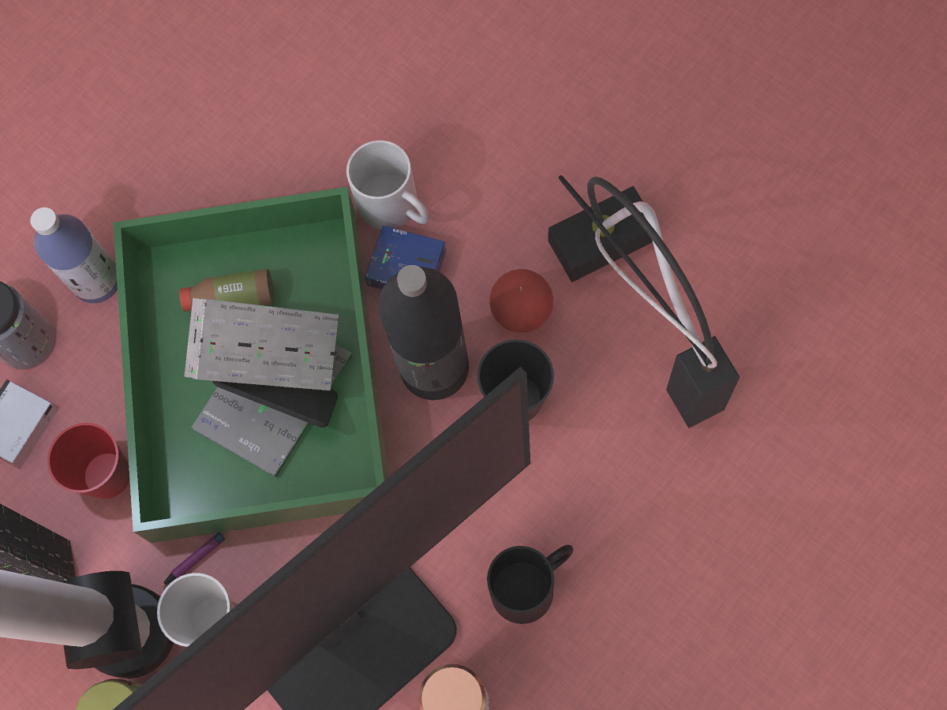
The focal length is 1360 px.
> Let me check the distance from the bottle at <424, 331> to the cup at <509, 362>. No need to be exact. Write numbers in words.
twenty-two centimetres
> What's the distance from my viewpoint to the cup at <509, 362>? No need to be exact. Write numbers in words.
one hundred sixty-seven centimetres
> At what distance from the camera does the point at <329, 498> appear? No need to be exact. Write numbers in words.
one hundred sixty centimetres
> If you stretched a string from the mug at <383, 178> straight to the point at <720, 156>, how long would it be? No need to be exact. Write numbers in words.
forty-five centimetres
